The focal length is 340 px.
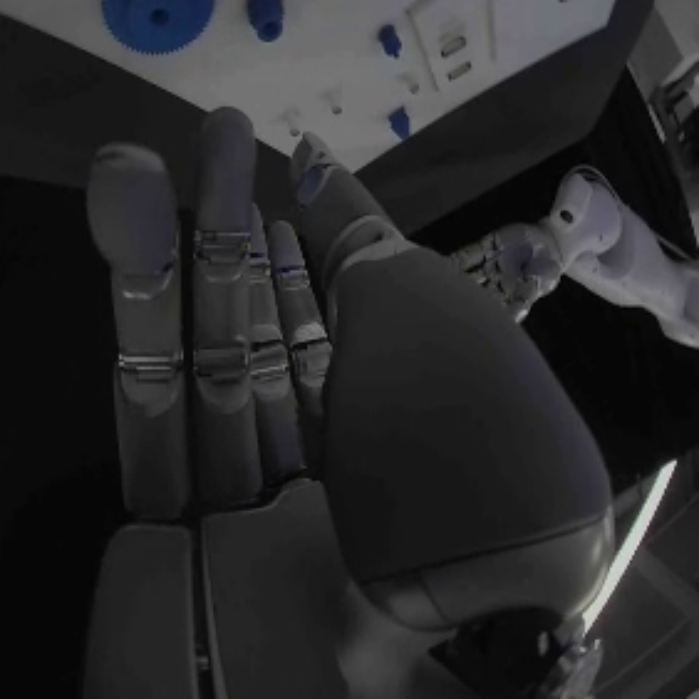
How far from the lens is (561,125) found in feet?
1.518

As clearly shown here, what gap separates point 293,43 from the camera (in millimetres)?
188

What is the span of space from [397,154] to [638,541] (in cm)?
172.0

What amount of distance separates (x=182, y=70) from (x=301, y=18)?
8.6 cm

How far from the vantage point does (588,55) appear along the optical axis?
0.284m

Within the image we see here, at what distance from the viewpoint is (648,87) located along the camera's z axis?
2.802 feet

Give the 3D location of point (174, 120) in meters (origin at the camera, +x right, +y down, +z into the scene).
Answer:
(-0.141, -0.138, 0.213)

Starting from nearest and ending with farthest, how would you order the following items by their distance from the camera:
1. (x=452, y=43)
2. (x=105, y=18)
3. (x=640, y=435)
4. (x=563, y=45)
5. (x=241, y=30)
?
(x=105, y=18), (x=241, y=30), (x=452, y=43), (x=563, y=45), (x=640, y=435)

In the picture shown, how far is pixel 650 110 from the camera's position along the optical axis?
0.907 meters

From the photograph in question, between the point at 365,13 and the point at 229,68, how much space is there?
10.3cm

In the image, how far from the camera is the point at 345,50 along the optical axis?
21.1 cm

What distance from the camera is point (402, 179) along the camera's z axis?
47.9 cm

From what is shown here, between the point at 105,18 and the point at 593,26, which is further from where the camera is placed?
the point at 593,26

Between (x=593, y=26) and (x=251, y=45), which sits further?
(x=593, y=26)

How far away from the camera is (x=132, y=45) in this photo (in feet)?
0.421

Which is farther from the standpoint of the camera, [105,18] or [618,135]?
[618,135]

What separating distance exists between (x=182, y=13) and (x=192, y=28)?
14 mm

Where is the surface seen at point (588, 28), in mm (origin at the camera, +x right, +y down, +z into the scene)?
(264, -273, 230)

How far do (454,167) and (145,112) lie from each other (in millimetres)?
465

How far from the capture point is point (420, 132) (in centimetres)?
36.3

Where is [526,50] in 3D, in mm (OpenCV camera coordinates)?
(185, -244, 253)

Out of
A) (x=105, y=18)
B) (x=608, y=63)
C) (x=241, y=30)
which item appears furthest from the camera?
(x=608, y=63)

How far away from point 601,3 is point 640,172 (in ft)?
4.279
